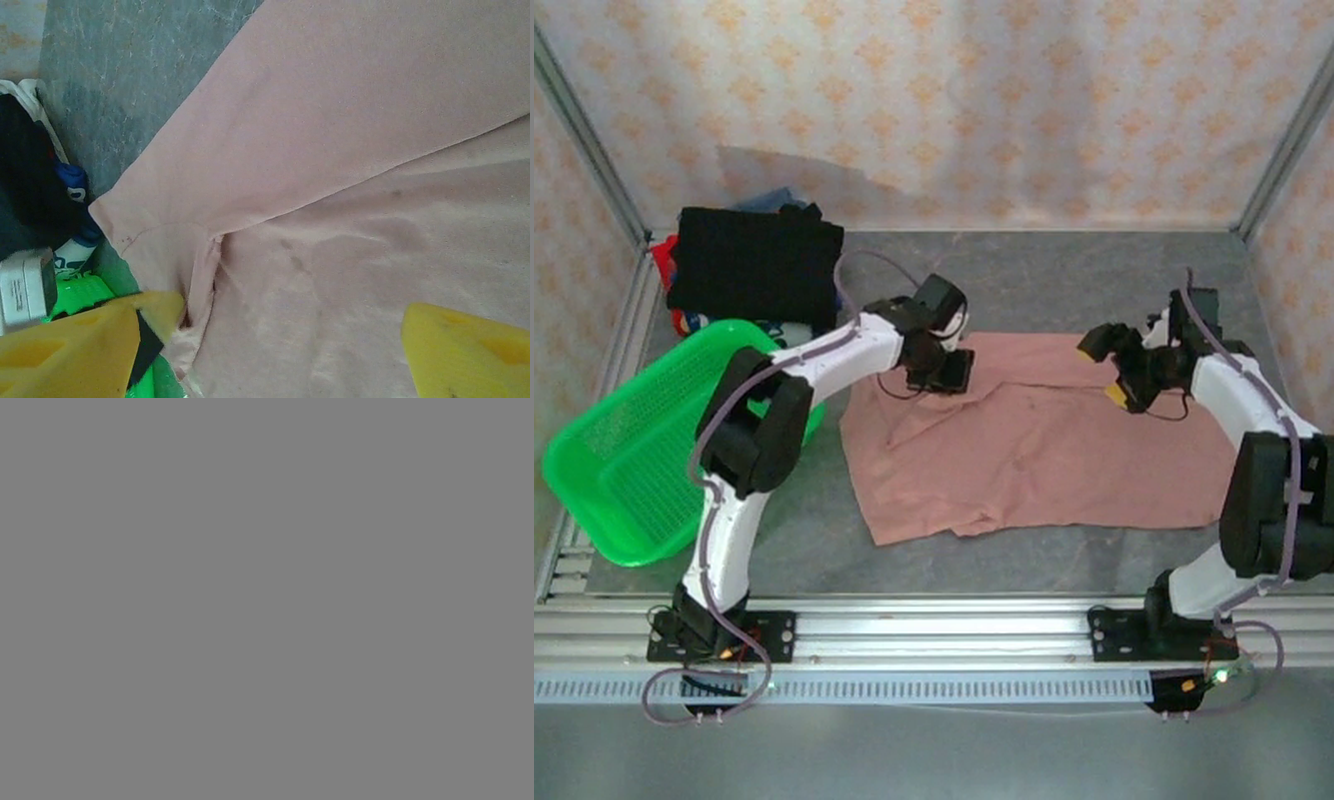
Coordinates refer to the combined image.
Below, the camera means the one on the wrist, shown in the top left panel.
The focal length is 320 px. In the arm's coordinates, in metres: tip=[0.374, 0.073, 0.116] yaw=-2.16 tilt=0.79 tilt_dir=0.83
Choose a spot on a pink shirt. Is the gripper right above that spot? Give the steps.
Pink shirt: pixel (373, 233)
Spot straight below the gripper: (408, 219)
Gap right in the picture ≈ -0.018 m
Gap up in the picture ≈ -0.013 m
Picture right, in the arm's axes = (cos(yaw), sin(yaw)) = (cos(-2.16), sin(-2.16)) = (-0.556, -0.831)
Picture up, in the arm's axes = (-sin(yaw), cos(yaw)) = (0.831, -0.556)
Move = gap right × picture right + gap up × picture up = -0.018 × (-0.556, -0.831) + (-0.013) × (0.831, -0.556) = (-0.001, 0.022) m
Goal = tip + move = (0.374, 0.073) + (-0.001, 0.022) = (0.373, 0.095) m
Distance to move = √((-0.001)² + 0.022²) = 0.022 m
Lined up (within 0.02 m)? 0.022 ≥ 0.02, so no
